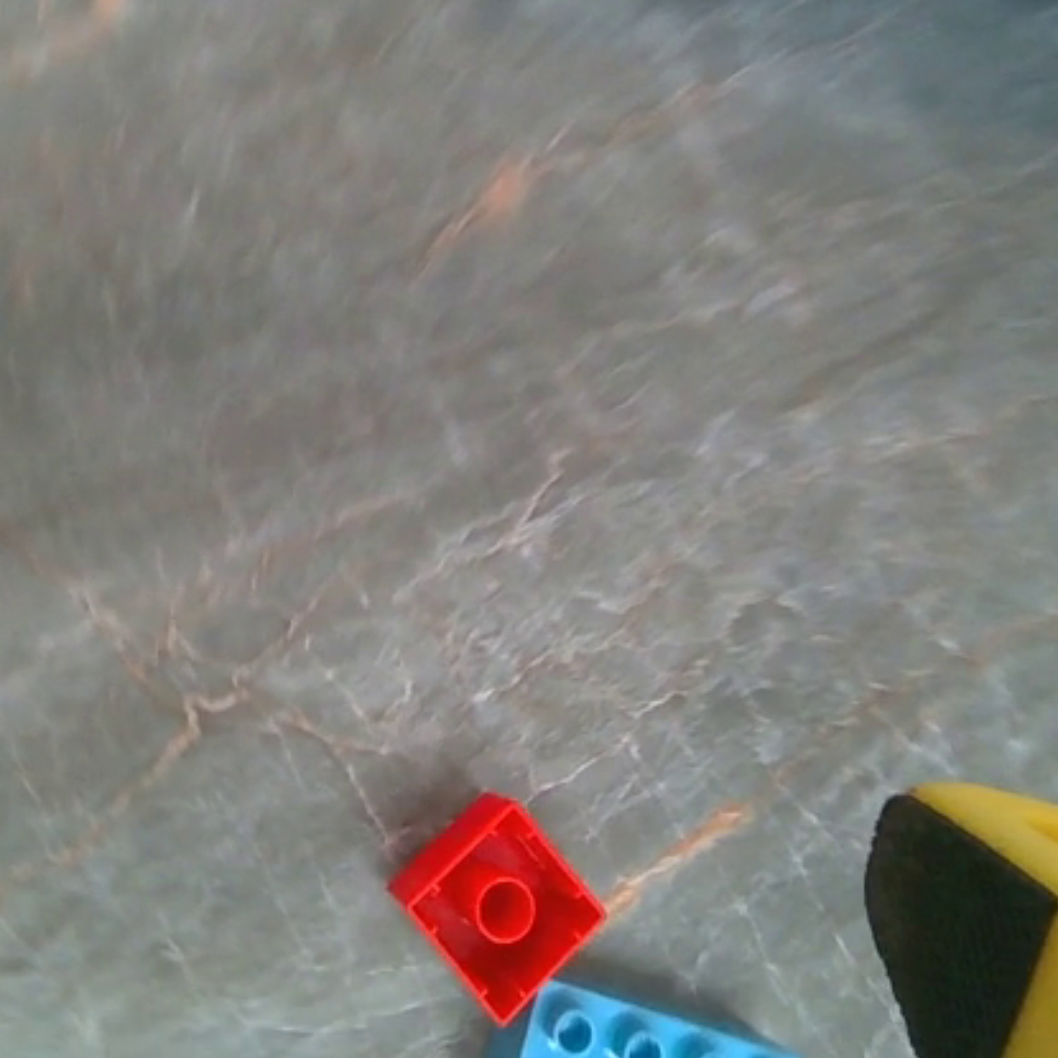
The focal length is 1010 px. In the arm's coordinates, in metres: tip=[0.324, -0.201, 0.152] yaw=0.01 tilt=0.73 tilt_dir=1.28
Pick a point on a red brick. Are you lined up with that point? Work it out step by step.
Red brick: at (500, 901)
Where the gripper would land if it went straight down: (248, 759)
Gap right in the image ~ 0.052 m
Gap up in the image ~ -0.029 m
Image right, in the arm's axes = (cos(yaw), sin(yaw)) = (cos(0.01), sin(0.01)) = (1.000, 0.010)
Image up, in the arm's axes = (-sin(yaw), cos(yaw)) = (-0.010, 1.000)
Move = gap right * image right + gap up * image up = 0.052 * (1.000, 0.010) + (-0.029) * (-0.010, 1.000) = (0.052, -0.028) m
Target = tip + move = (0.324, -0.201) + (0.052, -0.028) = (0.376, -0.229) m
Distance to move = sqrt(0.052**2 + (-0.028)**2) = 0.059 m
Lined up (within 0.02 m)? 0.059 >= 0.02, so no
